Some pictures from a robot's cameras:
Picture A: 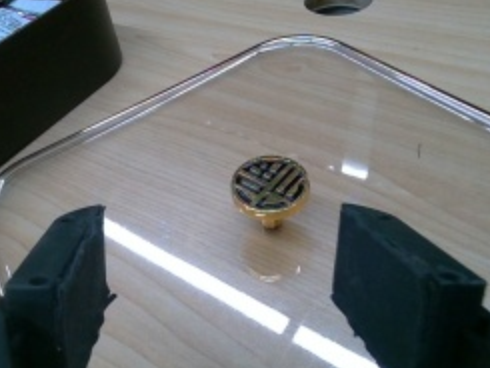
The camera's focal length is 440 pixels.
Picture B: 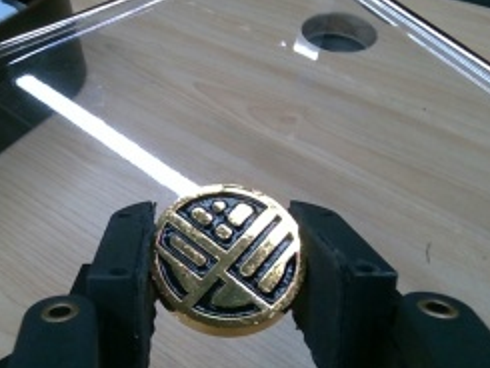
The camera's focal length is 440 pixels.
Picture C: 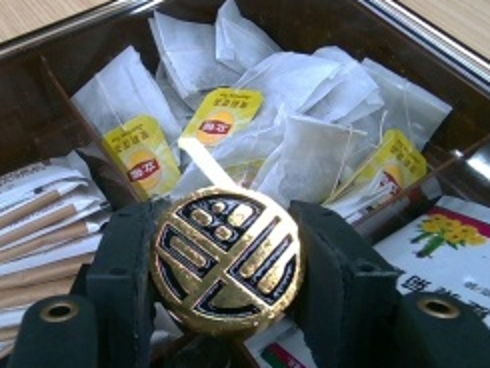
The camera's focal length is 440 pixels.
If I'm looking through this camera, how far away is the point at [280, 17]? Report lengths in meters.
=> Somewhere near 0.216 meters.
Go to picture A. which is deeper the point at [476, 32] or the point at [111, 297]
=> Farther: the point at [476, 32]
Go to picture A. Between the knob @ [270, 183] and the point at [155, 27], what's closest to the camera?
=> Looks like the knob @ [270, 183].
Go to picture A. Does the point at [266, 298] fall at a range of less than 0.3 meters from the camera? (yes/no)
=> yes
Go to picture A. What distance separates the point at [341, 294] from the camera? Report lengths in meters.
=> 0.102 meters.
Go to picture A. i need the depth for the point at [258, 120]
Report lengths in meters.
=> Somewhere near 0.261 meters.
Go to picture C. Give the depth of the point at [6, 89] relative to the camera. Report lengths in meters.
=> 0.164 meters or so.
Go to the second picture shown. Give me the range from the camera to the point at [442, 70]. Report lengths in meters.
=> Depth: 0.289 meters.
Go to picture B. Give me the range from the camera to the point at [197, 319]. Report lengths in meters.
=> The point at [197, 319] sits about 0.074 meters away.
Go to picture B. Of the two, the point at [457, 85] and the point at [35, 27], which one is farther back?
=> The point at [457, 85] lies farther out.
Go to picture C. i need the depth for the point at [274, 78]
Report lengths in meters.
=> About 0.176 meters from the camera.
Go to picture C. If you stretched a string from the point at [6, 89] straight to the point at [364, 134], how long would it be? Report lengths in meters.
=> It's about 0.139 meters.
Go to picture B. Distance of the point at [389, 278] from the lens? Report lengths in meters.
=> That's 0.073 meters.
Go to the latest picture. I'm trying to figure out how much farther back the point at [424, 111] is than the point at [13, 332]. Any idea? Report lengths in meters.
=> Roughly 0.071 meters farther from the camera.
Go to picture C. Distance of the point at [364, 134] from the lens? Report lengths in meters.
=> Its depth is about 0.165 meters.
